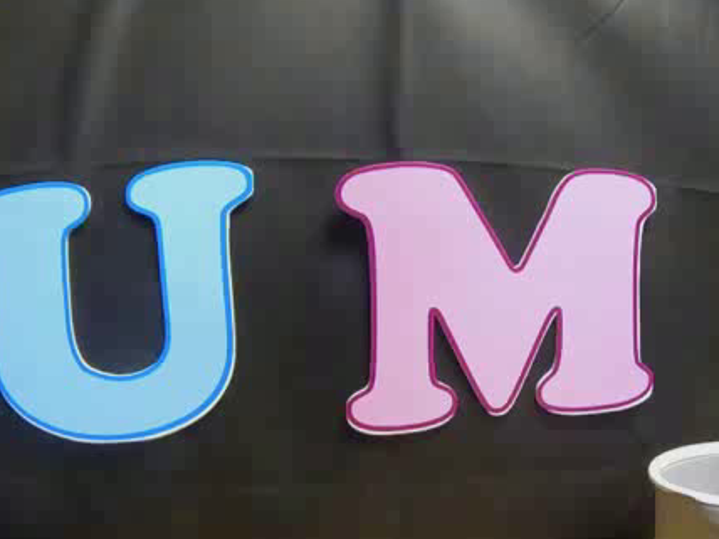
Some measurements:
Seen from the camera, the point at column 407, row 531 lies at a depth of 49.4cm.
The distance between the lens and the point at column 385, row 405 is 49.3cm.
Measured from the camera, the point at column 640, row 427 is 52.0cm away.
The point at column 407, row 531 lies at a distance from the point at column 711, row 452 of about 34.8cm.
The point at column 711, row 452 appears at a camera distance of 45.5cm.
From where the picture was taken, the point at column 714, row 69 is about 55.0cm away.
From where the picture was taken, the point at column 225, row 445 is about 48.0cm away.
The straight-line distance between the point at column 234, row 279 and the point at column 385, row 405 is 19.5cm.
